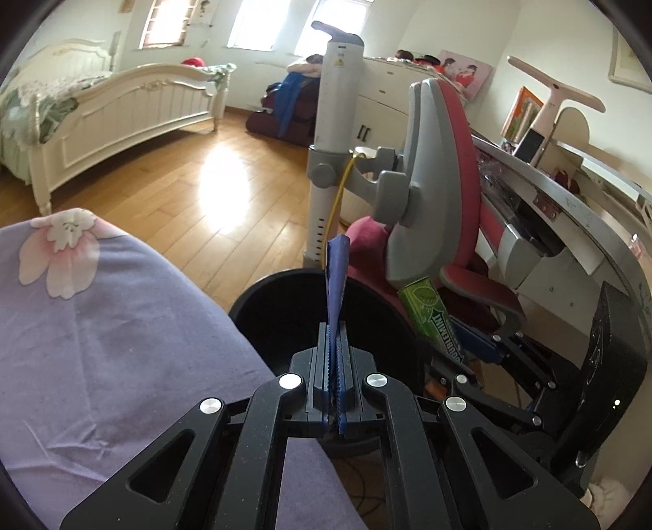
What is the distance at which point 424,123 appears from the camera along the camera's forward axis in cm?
33.1

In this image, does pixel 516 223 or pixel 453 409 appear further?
pixel 516 223

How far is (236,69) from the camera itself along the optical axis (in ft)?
7.333

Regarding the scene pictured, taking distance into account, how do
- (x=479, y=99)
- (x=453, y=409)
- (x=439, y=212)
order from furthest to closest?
1. (x=479, y=99)
2. (x=439, y=212)
3. (x=453, y=409)

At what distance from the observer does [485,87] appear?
1.337 meters

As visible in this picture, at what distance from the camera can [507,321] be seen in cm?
36.6

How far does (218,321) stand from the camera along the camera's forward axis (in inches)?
6.31

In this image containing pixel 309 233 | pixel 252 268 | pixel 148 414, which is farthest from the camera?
pixel 252 268

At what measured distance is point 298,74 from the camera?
5.758ft

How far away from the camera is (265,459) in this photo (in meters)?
0.047

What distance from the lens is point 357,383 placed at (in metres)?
0.081

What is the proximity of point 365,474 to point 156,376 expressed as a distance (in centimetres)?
62.5

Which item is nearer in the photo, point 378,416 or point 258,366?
point 378,416

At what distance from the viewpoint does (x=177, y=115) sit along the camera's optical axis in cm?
139.8

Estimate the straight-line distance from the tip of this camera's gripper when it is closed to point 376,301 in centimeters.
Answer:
26.5

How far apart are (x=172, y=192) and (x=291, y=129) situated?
1404 mm

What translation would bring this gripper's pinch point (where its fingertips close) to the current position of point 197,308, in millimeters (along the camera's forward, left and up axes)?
(29, 91, 9)

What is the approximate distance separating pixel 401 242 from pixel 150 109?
177.6cm

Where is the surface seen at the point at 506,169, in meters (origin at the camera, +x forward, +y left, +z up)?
(0.268, -0.254, 0.145)

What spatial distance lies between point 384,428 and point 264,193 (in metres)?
1.438

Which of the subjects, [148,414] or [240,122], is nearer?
[148,414]

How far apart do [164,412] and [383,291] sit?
419 millimetres

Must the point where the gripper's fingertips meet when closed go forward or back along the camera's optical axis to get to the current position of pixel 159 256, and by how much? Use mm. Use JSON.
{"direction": "forward", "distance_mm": 48}

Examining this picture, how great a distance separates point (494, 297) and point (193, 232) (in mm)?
1068

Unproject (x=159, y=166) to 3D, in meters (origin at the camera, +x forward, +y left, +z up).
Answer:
(1.258, 1.089, 0.683)

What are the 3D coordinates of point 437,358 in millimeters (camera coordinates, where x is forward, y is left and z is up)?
(149, -73, -58)

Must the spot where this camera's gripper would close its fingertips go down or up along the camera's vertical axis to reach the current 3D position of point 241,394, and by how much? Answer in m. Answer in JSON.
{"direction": "down", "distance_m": 0.037}
